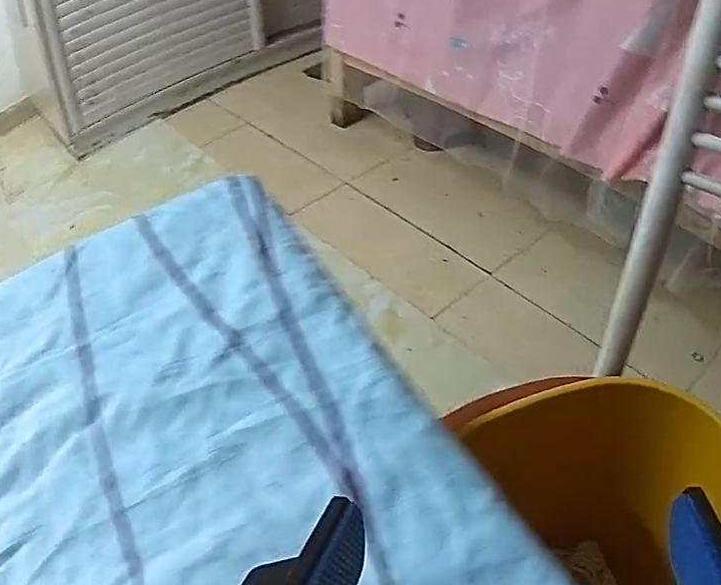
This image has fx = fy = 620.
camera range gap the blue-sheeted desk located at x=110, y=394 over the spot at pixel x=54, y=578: 53 millimeters
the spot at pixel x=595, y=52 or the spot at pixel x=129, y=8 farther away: the spot at pixel x=129, y=8
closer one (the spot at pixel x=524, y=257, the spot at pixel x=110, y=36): the spot at pixel x=524, y=257
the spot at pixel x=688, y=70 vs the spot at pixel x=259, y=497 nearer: the spot at pixel x=259, y=497
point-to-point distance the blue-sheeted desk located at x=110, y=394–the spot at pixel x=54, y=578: 78 millimeters
